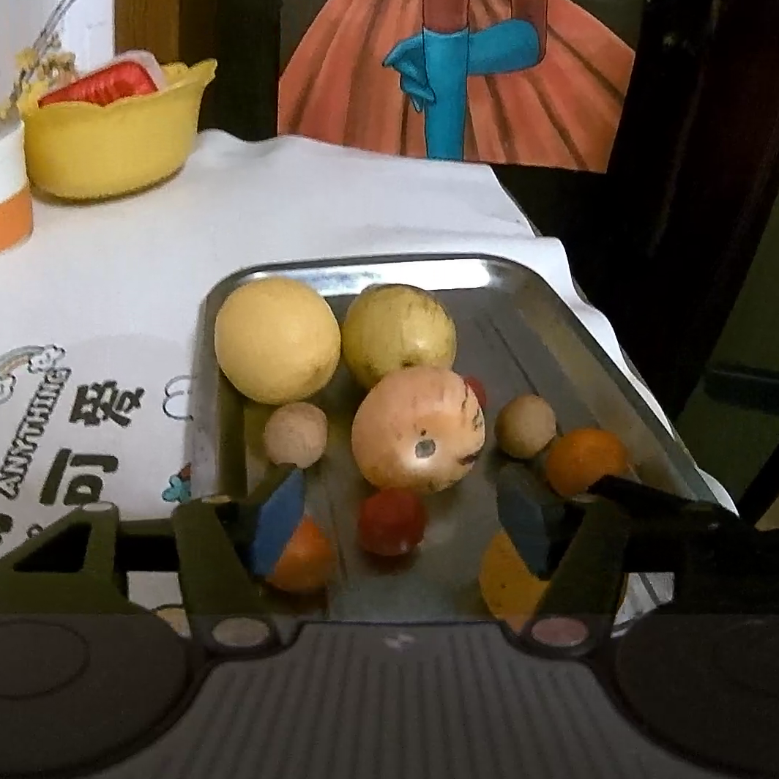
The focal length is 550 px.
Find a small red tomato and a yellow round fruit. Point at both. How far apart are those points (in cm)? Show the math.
Small red tomato: at (394, 520), depth ≈ 17.9 cm
Yellow round fruit: at (277, 339), depth ≈ 21.9 cm
Offset in the image plane ≈ 7.9 cm
Depth offset = 21.9 - 17.9 = 4.0 cm
Straight-line distance = sqrt(offset in the image plane^2 + depth offset^2) = sqrt(7.9^2 + 4.0^2) = 8.9 cm
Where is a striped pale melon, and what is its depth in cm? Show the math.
Pixel: (419, 429)
Opposite edges: (352, 422), (485, 435)
Apparent span = sqrt((485 - 352)^2 + (435 - 422)^2) = 134 px
Real span ≈ 4.9 cm
Distance from the camera = focal length * real span / apparent span = 550 * 4.9 / 134 = 20.1 cm
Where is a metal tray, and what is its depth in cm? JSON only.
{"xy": [550, 304], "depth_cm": 31.1}
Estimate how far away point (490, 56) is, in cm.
75.9
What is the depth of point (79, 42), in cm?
46.4
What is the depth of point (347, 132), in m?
0.802
